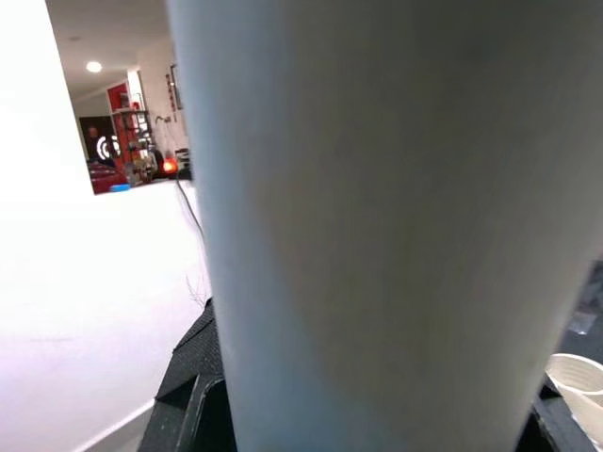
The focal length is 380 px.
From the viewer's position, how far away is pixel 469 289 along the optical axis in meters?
0.048

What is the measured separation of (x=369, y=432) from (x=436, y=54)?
5.3cm

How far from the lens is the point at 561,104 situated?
4.4 centimetres

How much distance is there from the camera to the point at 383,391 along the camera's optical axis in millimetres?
54

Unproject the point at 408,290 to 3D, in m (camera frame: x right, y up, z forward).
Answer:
(0.013, -0.009, 0.049)

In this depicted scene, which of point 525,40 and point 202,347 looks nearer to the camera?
point 525,40

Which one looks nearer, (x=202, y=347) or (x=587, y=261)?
(x=587, y=261)

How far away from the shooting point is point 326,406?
5.7 centimetres

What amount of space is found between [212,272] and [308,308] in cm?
1.8

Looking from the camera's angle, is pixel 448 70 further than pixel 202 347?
No

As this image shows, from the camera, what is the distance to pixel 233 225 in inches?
2.06

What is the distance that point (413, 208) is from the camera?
0.151 ft

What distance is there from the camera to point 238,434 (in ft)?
0.216

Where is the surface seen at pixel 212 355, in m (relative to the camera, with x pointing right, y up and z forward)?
(-0.018, -0.025, 0.072)

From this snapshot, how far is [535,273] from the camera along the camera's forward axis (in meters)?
0.049

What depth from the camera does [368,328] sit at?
51 mm

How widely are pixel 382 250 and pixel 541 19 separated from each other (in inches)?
1.22

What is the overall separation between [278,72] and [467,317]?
0.039 meters

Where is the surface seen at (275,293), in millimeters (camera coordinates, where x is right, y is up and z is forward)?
(-4, -10, 52)

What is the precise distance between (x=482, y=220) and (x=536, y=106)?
0.014 meters
